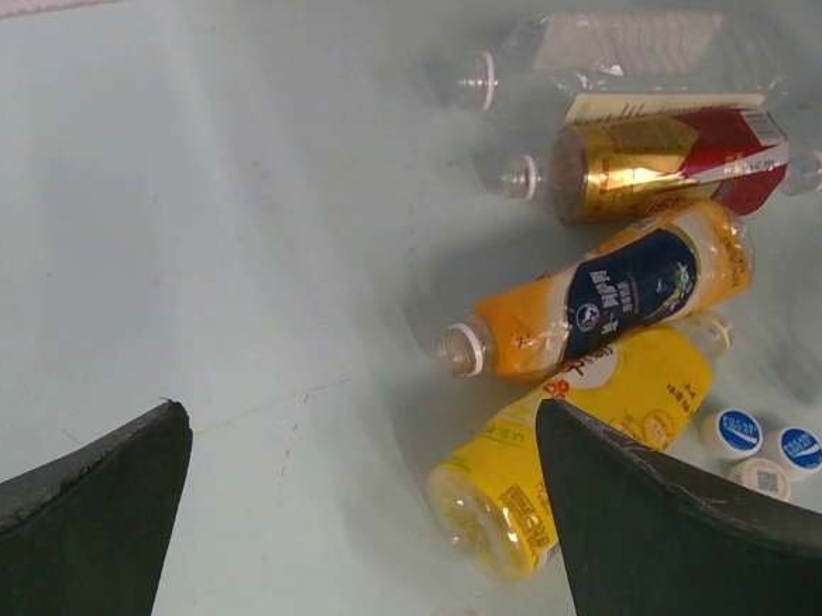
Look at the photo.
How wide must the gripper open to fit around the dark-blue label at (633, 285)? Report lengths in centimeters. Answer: 4.6 centimeters
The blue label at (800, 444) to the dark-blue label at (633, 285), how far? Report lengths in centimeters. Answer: 13.8 centimeters
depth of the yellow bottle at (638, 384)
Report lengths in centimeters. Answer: 33.1 centimeters
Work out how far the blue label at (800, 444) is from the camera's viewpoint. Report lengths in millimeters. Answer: 354 millimeters
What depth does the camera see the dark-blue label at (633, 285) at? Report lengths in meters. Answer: 0.349 meters
